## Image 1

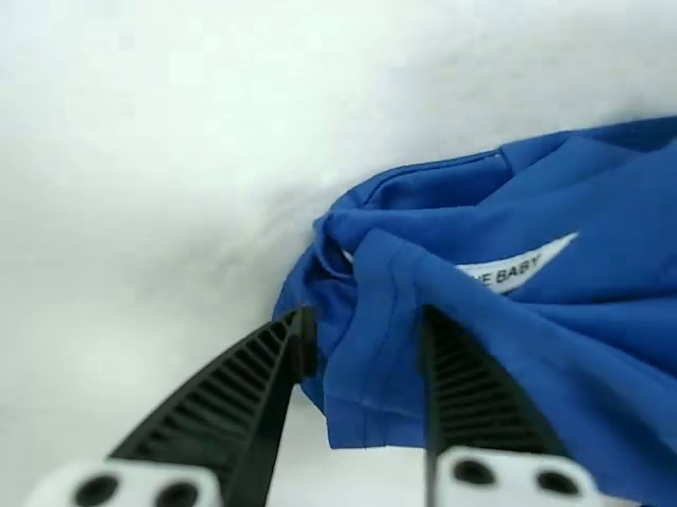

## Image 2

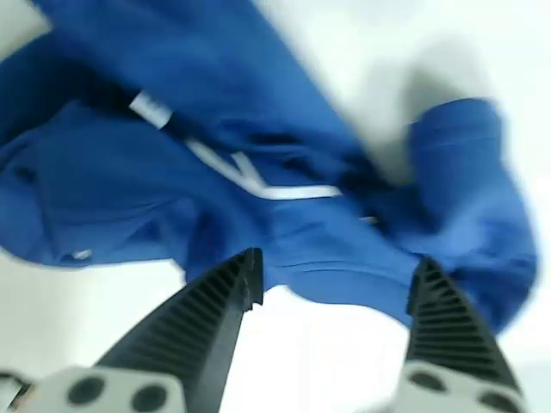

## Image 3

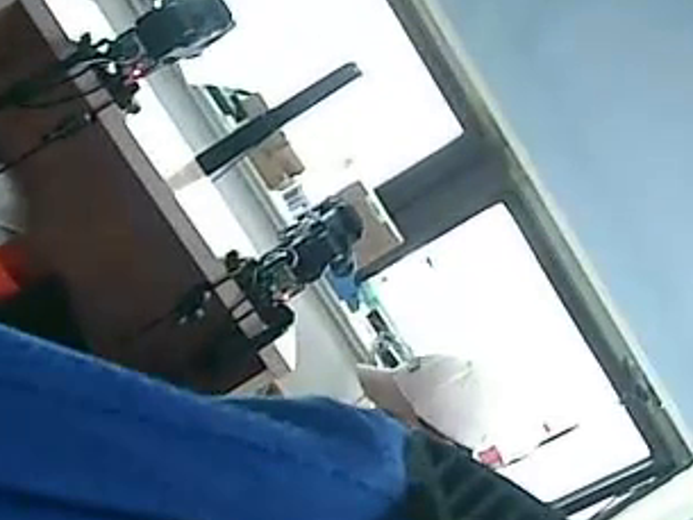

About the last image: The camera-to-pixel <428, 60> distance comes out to 2.50 m.
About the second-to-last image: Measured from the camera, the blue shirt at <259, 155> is 0.17 m away.
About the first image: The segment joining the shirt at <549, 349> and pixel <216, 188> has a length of 0.10 m.
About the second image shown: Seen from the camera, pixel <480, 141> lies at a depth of 0.15 m.
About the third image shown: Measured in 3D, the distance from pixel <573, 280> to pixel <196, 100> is 0.99 m.
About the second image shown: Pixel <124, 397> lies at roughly 0.07 m from the camera.
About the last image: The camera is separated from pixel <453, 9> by 2.29 m.
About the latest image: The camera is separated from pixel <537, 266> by 2.58 m.
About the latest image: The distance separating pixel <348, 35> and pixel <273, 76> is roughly 0.21 m.
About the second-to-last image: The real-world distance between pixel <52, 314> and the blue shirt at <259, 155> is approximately 0.16 m.
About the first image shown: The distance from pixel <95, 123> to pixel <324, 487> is 0.18 m.
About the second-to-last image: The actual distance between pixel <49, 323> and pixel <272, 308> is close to 0.13 m.
